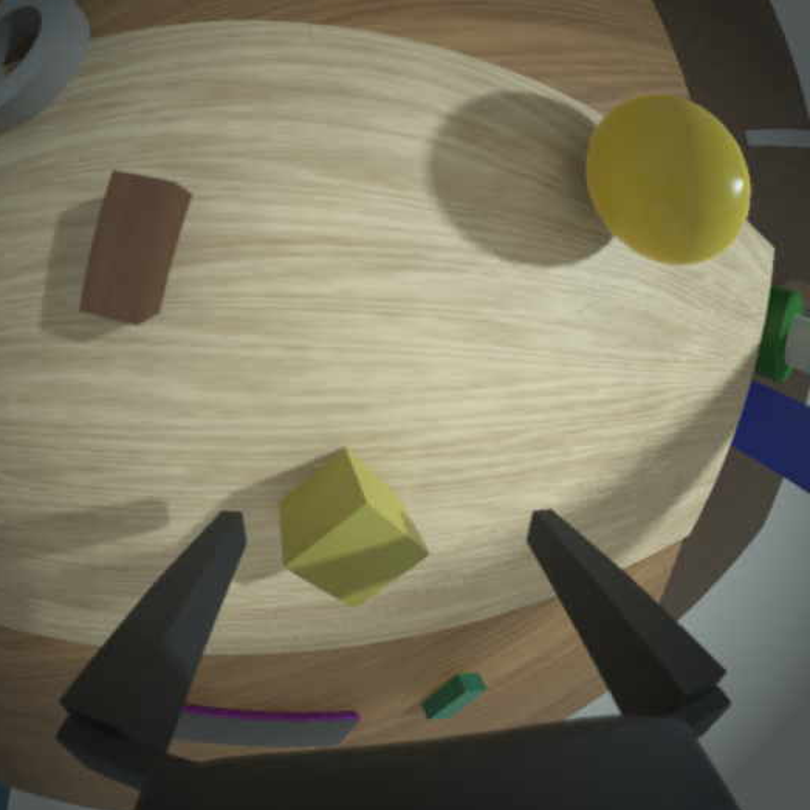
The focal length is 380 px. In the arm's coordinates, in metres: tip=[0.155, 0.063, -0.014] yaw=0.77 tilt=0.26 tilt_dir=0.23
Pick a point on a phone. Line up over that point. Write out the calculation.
Phone: pixel (264, 727)
Where the gripper would land: (389, 529)
Gap right in the picture ≈ -0.078 m
Gap up in the picture ≈ -0.225 m
Picture right, in the arm's axes = (cos(yaw), sin(yaw)) = (cos(0.77), sin(0.77)) = (0.718, 0.696)
Picture up, in the arm's axes = (-sin(yaw), cos(yaw)) = (-0.696, 0.718)
Move = gap right * picture right + gap up * picture up = -0.078 * (0.718, 0.696) + (-0.225) * (-0.696, 0.718) = (0.101, -0.216) m
Goal = tip + move = (0.155, 0.063) + (0.101, -0.216) = (0.256, -0.153) m
Length of the move = sqrt(0.101^2 + (-0.216)^2) = 0.238 m
Lined up before the move (within 0.02 m)? 0.238 >= 0.02, so no
